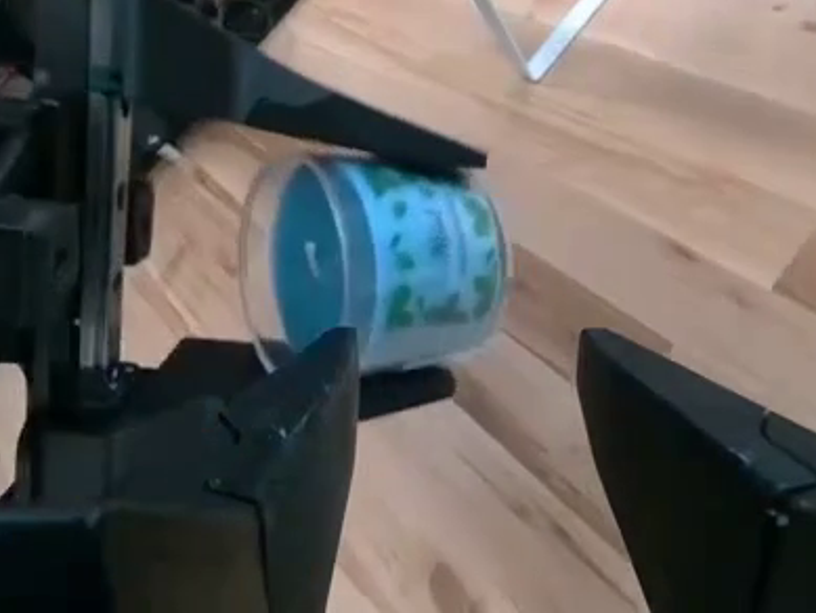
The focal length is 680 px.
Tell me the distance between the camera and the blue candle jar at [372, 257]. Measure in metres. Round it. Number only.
0.13
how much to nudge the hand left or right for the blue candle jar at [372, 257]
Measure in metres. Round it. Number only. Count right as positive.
-0.02
